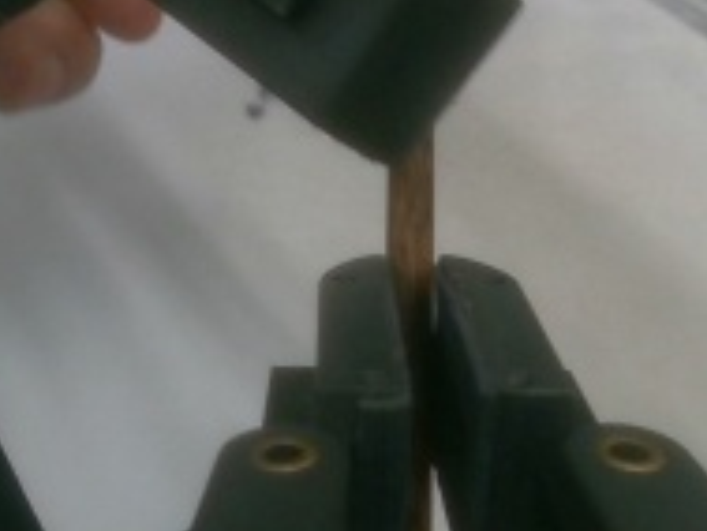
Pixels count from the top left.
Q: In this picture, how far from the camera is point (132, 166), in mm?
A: 218 mm
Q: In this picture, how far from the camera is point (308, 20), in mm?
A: 83 mm
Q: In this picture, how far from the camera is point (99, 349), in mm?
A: 190 mm
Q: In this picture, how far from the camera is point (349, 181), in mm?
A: 212 mm
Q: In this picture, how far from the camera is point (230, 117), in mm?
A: 226 mm
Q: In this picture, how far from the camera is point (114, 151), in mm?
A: 222 mm
